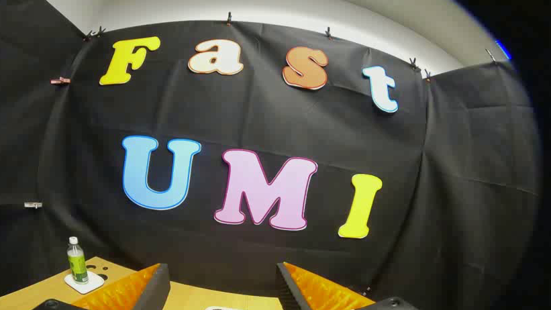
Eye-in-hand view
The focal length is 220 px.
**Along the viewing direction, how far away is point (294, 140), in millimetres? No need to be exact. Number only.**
825

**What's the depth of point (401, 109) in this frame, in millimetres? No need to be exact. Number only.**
918

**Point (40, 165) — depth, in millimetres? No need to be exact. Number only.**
586

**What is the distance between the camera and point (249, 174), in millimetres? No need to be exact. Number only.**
789

